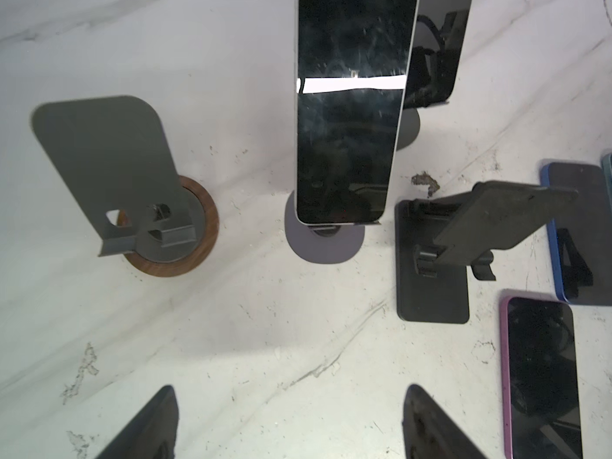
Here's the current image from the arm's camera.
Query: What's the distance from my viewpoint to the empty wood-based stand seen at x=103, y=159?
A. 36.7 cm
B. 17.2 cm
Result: B. 17.2 cm
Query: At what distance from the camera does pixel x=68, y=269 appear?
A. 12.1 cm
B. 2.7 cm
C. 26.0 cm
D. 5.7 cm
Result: C. 26.0 cm
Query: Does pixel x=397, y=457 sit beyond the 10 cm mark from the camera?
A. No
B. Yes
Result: B. Yes
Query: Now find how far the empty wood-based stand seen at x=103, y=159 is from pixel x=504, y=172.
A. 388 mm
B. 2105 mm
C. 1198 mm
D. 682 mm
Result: A. 388 mm
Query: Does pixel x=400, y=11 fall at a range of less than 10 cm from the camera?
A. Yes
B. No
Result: B. No
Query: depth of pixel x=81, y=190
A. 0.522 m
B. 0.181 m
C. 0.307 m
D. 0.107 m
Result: B. 0.181 m
